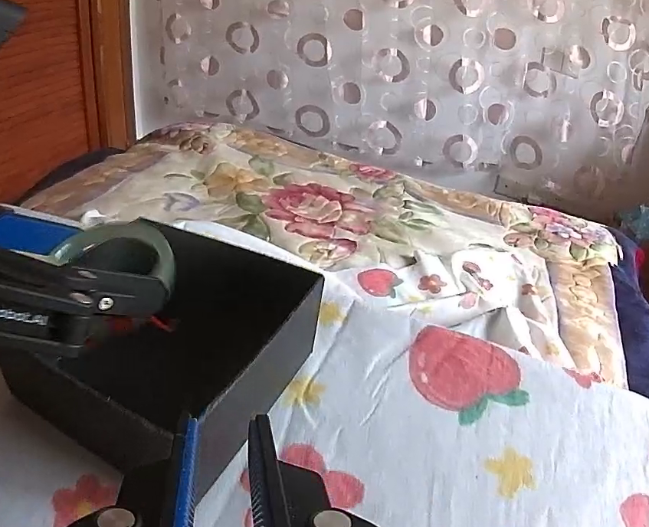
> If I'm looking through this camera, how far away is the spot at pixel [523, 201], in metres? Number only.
1.94
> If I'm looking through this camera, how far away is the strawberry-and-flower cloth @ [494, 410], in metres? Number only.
0.26
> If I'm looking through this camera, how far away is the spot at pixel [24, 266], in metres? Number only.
0.12
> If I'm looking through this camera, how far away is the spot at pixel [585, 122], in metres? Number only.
1.70
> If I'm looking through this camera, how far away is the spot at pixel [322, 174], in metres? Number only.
1.27
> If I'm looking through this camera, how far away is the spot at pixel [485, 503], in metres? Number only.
0.20
